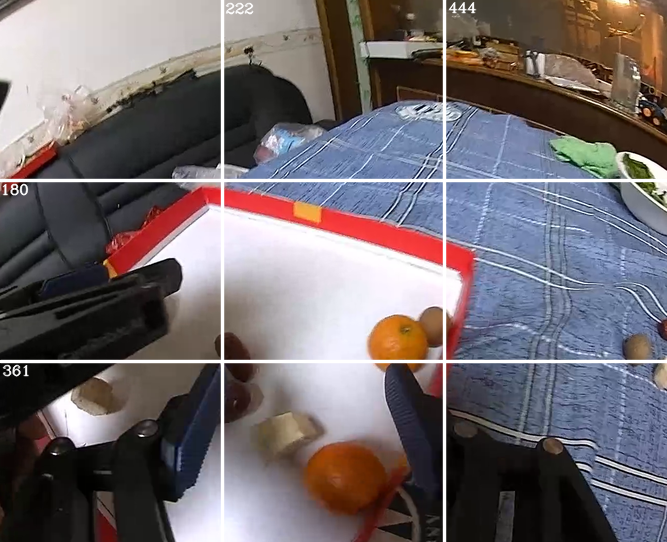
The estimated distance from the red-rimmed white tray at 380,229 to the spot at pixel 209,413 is 17 centimetres.
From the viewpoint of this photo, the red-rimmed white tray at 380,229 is 22 centimetres away.
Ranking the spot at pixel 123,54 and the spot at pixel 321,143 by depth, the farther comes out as the spot at pixel 123,54.
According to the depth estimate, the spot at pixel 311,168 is 36 centimetres from the camera.
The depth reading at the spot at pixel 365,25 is 85 centimetres.
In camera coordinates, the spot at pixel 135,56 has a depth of 78 centimetres.
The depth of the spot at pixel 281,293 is 21 centimetres.
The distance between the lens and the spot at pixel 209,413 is 8 centimetres.
